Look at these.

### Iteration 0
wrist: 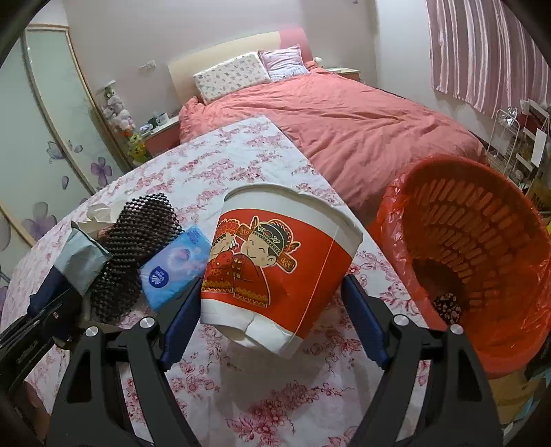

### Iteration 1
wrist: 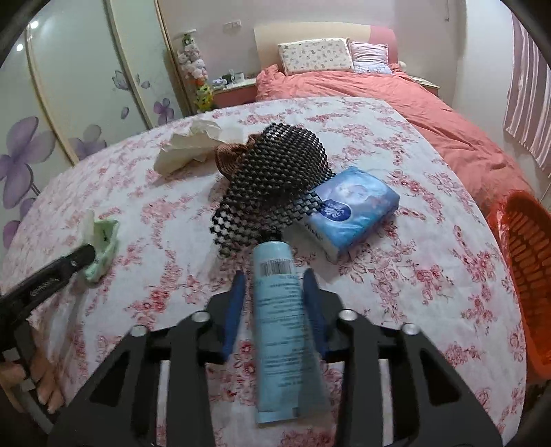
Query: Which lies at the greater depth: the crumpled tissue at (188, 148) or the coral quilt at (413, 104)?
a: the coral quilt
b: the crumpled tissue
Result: a
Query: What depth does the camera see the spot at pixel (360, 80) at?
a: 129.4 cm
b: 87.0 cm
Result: a
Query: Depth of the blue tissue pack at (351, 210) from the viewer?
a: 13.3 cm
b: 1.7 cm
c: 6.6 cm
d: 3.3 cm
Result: a
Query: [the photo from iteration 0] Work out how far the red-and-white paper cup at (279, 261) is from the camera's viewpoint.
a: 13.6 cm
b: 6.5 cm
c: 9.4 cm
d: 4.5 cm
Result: c
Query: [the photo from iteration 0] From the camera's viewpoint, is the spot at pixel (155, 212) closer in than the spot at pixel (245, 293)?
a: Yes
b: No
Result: b
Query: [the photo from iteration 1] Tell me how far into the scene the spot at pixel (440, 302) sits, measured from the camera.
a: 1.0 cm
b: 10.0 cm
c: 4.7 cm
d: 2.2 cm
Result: b
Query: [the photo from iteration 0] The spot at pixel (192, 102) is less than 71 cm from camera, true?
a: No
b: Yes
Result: a
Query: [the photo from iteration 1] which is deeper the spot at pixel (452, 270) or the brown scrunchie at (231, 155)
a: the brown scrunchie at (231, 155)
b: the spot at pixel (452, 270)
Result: a
